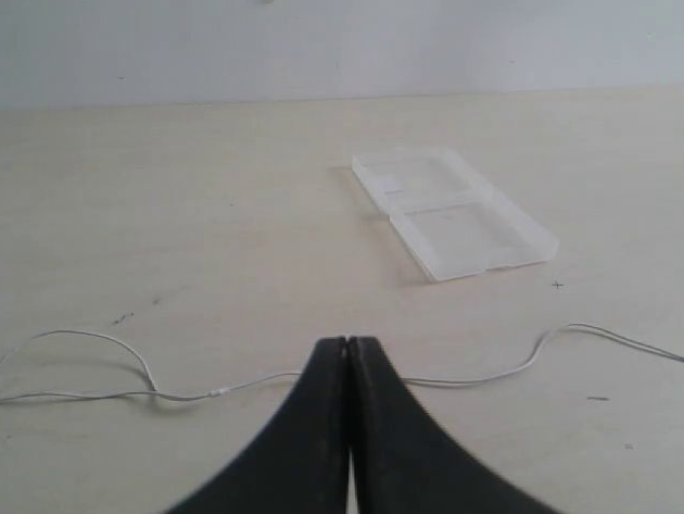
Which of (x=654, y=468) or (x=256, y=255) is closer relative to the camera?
(x=654, y=468)

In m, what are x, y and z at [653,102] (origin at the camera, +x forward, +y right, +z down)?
(0.760, 0.442, -0.220)

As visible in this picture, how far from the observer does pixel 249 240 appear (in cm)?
43.4

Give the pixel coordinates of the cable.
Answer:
(452,383)

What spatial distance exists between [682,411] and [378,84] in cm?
50.4

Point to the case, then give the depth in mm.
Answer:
[452, 215], 486 mm

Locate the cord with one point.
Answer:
(215,392)

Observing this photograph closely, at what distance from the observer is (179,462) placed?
0.933ft

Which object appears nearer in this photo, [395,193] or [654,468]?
[654,468]

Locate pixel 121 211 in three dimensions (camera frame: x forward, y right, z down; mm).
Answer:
(453, -187, -39)

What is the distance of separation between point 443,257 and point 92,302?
0.863ft

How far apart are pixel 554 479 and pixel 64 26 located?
0.591m

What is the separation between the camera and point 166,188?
48.7 centimetres

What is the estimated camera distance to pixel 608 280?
43.0cm

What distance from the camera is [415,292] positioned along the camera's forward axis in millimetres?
401

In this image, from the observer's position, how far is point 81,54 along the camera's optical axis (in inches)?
22.34

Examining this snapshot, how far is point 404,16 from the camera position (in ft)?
2.108

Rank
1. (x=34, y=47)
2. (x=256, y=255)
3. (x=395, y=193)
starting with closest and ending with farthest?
(x=256, y=255), (x=395, y=193), (x=34, y=47)

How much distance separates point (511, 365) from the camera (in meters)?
0.354

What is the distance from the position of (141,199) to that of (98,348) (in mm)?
172
